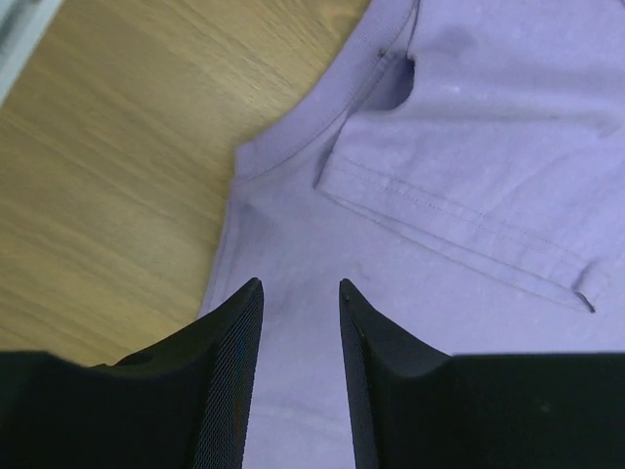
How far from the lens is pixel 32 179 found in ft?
0.583

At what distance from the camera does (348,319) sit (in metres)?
0.107

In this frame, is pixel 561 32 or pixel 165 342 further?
pixel 561 32

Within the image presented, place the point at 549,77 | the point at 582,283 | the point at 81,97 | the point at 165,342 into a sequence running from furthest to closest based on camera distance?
the point at 582,283, the point at 549,77, the point at 81,97, the point at 165,342

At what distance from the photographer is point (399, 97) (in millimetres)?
188

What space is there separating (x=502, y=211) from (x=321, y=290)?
10.8 cm

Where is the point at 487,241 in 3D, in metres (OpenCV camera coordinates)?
(0.096, 0.001, 0.212)

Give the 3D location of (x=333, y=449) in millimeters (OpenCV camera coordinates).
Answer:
(11, 130, 234)

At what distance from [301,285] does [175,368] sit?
14.3 cm

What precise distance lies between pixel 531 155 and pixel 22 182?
0.837 ft

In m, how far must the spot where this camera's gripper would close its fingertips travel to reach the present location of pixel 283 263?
0.055

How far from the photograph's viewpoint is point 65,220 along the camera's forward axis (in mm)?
184

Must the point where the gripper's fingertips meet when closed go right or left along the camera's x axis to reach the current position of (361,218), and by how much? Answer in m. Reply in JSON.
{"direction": "right", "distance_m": 0.031}

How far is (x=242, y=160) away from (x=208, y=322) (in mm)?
109

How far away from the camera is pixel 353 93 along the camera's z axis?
18.6 cm

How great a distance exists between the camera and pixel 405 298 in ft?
0.709

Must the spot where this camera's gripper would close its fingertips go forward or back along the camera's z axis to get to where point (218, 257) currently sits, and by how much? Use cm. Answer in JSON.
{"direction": "forward", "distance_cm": 4.8}

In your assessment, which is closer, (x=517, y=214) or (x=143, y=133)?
(x=143, y=133)

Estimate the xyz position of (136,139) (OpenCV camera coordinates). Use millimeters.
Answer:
(-85, -47, 180)

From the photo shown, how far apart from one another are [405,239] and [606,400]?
0.179 metres

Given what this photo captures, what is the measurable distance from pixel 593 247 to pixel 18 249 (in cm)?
30.9

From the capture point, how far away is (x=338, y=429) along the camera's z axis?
23.1cm

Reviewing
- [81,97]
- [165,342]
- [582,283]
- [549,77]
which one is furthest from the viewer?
[582,283]

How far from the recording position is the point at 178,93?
0.584 ft

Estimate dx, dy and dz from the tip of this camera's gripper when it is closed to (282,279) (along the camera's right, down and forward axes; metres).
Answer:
(-0.011, 0.003, 0.056)

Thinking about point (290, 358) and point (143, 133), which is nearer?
point (143, 133)

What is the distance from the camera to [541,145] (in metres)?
0.202
